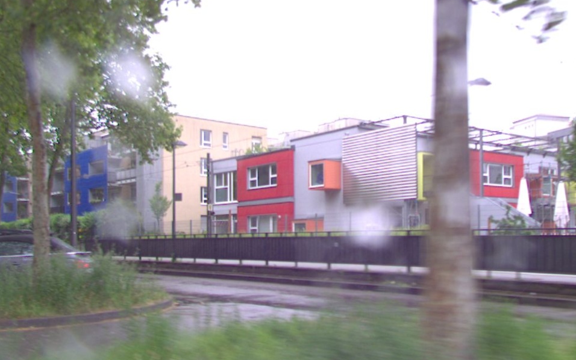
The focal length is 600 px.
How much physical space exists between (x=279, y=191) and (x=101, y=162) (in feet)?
93.3

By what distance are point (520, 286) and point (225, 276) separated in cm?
1032

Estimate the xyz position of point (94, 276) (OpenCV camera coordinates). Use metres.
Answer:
(-3.49, 1.70, 11.03)

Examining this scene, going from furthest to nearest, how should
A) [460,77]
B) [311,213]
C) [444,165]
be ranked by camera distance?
1. [444,165]
2. [311,213]
3. [460,77]

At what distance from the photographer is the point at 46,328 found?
9815 millimetres

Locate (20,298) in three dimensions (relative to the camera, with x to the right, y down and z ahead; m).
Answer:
(-4.50, 1.96, 10.39)

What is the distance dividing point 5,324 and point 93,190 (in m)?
56.9

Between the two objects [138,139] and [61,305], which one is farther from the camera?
[138,139]

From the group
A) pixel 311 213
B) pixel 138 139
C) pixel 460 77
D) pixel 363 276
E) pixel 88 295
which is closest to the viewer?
pixel 460 77

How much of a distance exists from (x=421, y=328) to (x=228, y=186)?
1611 inches

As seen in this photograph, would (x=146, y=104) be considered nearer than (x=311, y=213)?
Yes

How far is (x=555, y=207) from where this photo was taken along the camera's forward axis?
4425cm

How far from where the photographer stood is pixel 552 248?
36.5 ft

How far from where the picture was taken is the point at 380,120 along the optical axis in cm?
3446

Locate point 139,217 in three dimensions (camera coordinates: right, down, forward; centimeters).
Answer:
(-1259, 319, 5221)

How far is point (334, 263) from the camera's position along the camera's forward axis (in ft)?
52.8

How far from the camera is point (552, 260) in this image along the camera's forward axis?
436 inches

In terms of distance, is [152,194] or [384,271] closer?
[384,271]

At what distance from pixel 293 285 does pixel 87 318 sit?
22.8 ft

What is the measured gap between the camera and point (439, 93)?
4.03 meters

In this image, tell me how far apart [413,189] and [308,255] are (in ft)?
53.2

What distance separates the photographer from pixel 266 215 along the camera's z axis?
42921 millimetres

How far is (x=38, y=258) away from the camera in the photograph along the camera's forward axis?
11.5 meters
